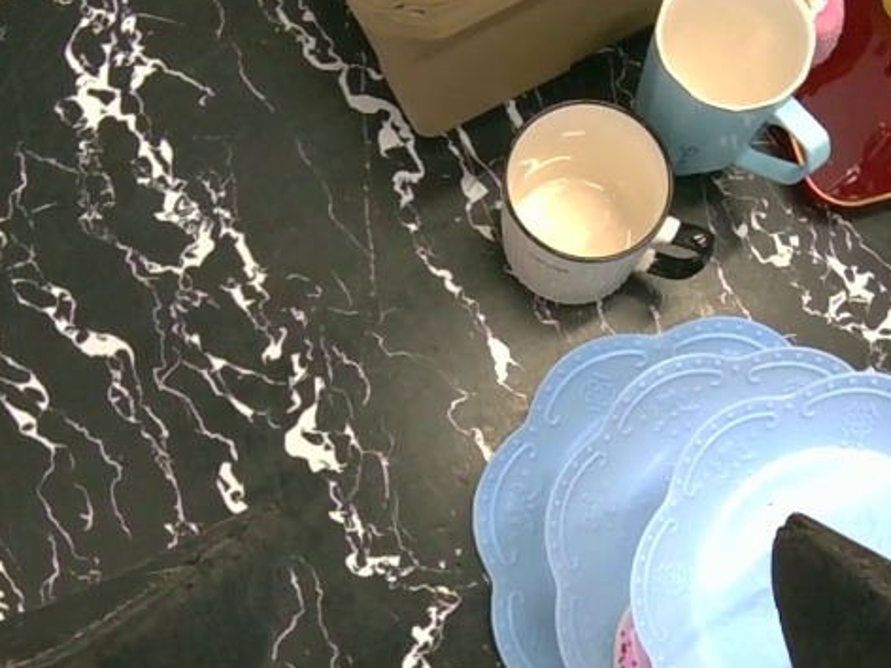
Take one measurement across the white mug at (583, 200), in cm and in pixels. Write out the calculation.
Physical size: about 8.9 cm
Opposite edges: (503, 221), (670, 179)
Apparent size = sqrt((670 - 503)^2 + (221 - 179)^2) = 172 px
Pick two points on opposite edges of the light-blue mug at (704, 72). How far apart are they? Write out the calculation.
Physical size: about 8.3 cm
Opposite edges: (644, 72), (806, 72)
Apparent size = 806 - 644 = 162 px
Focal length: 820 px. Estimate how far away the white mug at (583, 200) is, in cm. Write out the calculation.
Depth = focal length * physical size / apparent size = 820 * 8.9 / 172 = 42.4 cm
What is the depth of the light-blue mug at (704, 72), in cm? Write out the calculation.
Depth = focal length * physical size / apparent size = 820 * 8.3 / 162 = 42.0 cm
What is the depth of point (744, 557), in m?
0.287
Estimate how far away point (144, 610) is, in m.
0.095
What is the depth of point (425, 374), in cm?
49.8
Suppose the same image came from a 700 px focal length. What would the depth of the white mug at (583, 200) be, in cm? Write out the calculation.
Depth = focal length * physical size / apparent size = 700 * 8.9 / 172 = 36.2 cm
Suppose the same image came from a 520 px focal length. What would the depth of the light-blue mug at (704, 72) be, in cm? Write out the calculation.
Depth = focal length * physical size / apparent size = 520 * 8.3 / 162 = 26.6 cm
